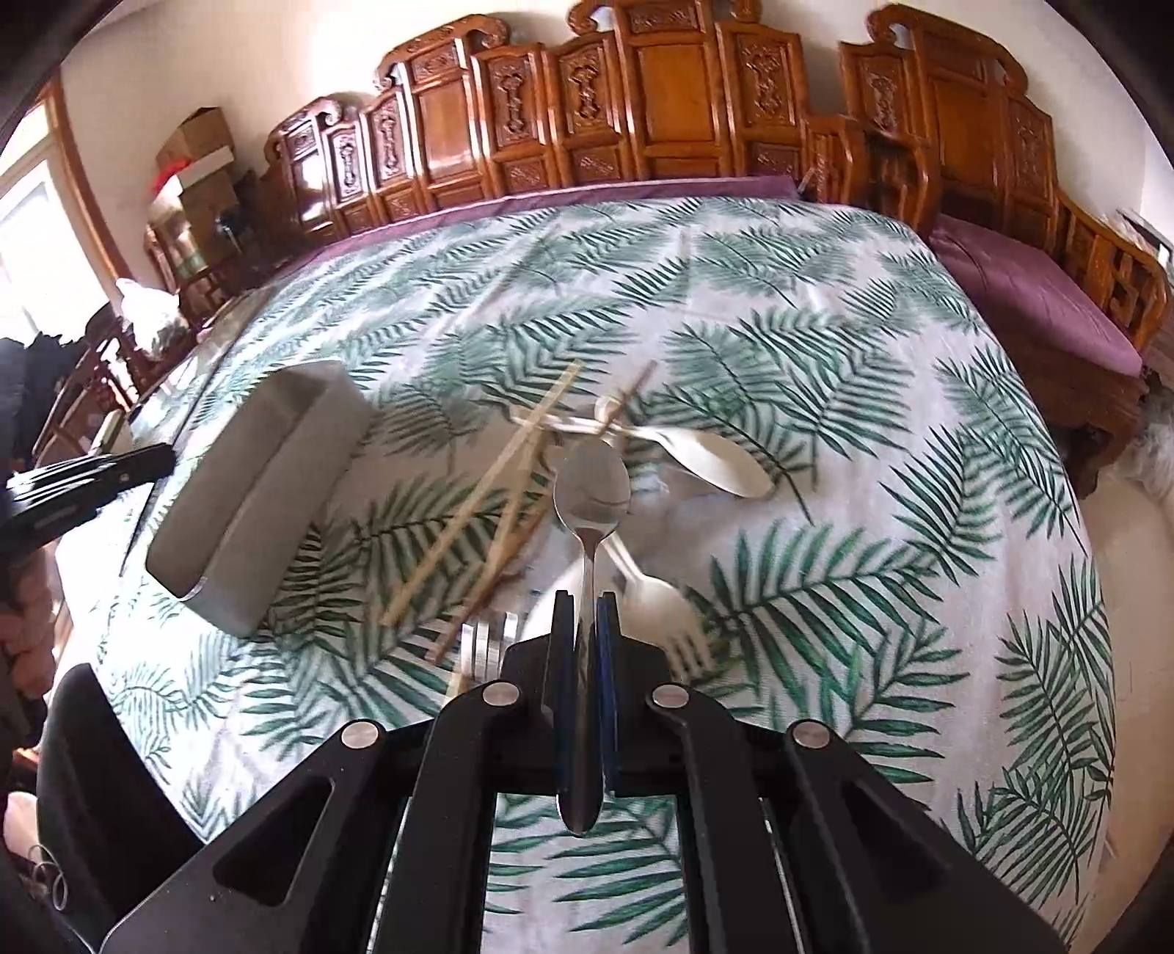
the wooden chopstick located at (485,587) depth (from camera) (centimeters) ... 21.5
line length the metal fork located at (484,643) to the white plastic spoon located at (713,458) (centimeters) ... 13.8
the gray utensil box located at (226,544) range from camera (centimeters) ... 19.8
